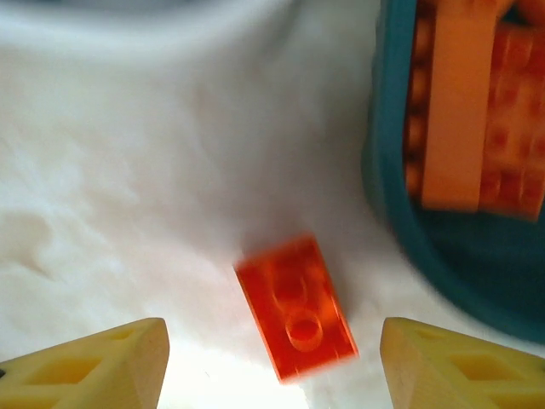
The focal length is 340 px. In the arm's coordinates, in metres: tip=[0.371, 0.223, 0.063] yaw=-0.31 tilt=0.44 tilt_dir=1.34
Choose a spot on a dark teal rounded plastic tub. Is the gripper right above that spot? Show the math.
Dark teal rounded plastic tub: at (483, 260)
Going straight down, the gripper lands at: (277, 302)
Error right in the picture ≈ 0.085 m
Error up in the picture ≈ 0.014 m
Picture right, in the arm's axes = (cos(yaw), sin(yaw)) = (cos(-0.31), sin(-0.31)) = (0.952, -0.305)
Picture up, in the arm's axes = (-sin(yaw), cos(yaw)) = (0.305, 0.952)
Move = error right × picture right + error up × picture up = 0.085 × (0.952, -0.305) + 0.014 × (0.305, 0.952) = (0.085, -0.013) m
Goal = tip + move = (0.371, 0.223) + (0.085, -0.013) = (0.456, 0.210) m
Distance to move = √(0.085² + (-0.013)²) = 0.086 m
Lined up (within 0.02 m)? 0.086 ≥ 0.02, so no
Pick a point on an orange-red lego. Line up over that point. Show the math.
Orange-red lego: at (286, 285)
Going straight down, the gripper lands at: (277, 302)
Error right in the picture ≈ 0.003 m
Error up in the picture ≈ 0.006 m
Picture right, in the arm's axes = (cos(yaw), sin(yaw)) = (cos(-0.31), sin(-0.31)) = (0.952, -0.305)
Picture up, in the arm's axes = (-sin(yaw), cos(yaw)) = (0.305, 0.952)
Move = error right × picture right + error up × picture up = 0.003 × (0.952, -0.305) + 0.006 × (0.305, 0.952) = (0.005, 0.005) m
Goal = tip + move = (0.371, 0.223) + (0.005, 0.005) = (0.376, 0.228) m
Distance to move = √(0.005² + 0.005²) = 0.007 m
Lined up to begin with (within 0.02 m)? 0.007 < 0.02, so yes
